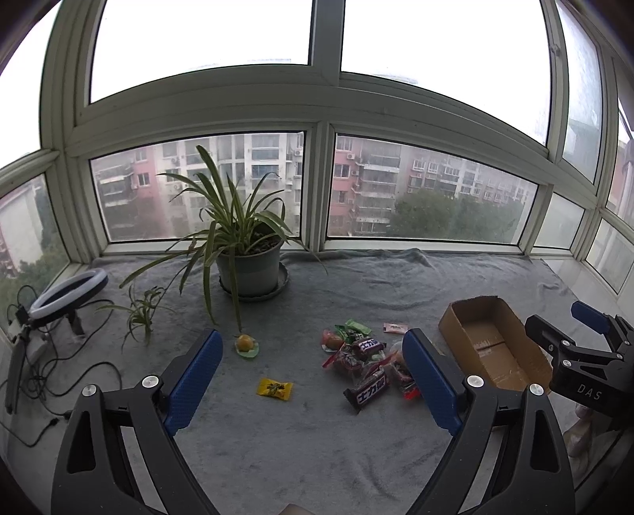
Q1. Please identify which of the yellow candy near (274, 389) and the surface at (411, 359) is nearest the camera. Use a full sentence.
A1. Looking at the yellow candy near (274, 389) and the surface at (411, 359), the camera sits closer to the surface at (411, 359).

Q2. closer to camera: the potted spider plant near (250, 258) or the grey blanket near (301, 436)? Use a full sentence.
A2. Looking at the potted spider plant near (250, 258) and the grey blanket near (301, 436), what sits nearer the lens is the grey blanket.

Q3. Pick the farther one: the surface at (270, 140) or the orange jelly cup near (246, 344). Use a full sentence.
A3. Between the orange jelly cup near (246, 344) and the surface at (270, 140), the one that lies farther from the camera is the surface at (270, 140).

Q4. From where this photo was taken, how far away is the surface at (423, 103)? Answer in cm. Use a full sentence.
A4. From where the picture was taken, the surface at (423, 103) is about 46 cm away.

Q5. Which of the surface at (178, 208) and the surface at (360, 316) is the camera farther from? Use a full sentence.
A5. Of the surface at (178, 208) and the surface at (360, 316), the more distant from the viewpoint is the surface at (178, 208).

Q6. Distance from camera to the surface at (260, 65): does it exceed 30 cm? True or false?
A6. True

Q7. How far back from the lens is the surface at (495, 198)? Answer in cm. Use a full sentence.
A7. From the viewpoint of this photo, the surface at (495, 198) is 64 cm away.

